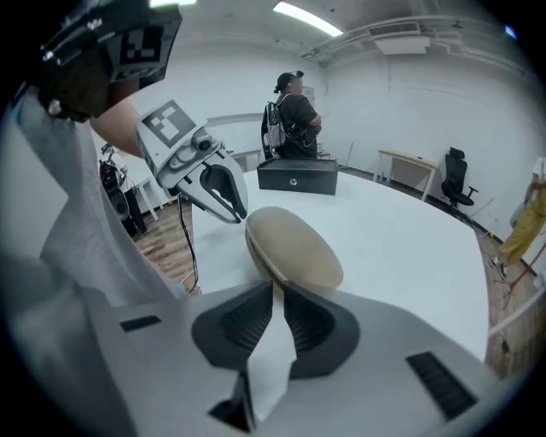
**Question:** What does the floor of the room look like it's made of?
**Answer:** Wood or wood-look planks

**Question:** Checking: how far is pixel (210, 285) from my camera right now in inches? Digits only.
**Answer:** 6.4

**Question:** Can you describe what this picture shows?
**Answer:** A wide-angle view from a gripper at a rounded beige object over a white table, with a second gripper, a dark HP box, and a person wearing a cap and backpack standing behind the table in a white-walled room.

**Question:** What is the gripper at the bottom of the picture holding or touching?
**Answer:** A smooth, rounded beige object

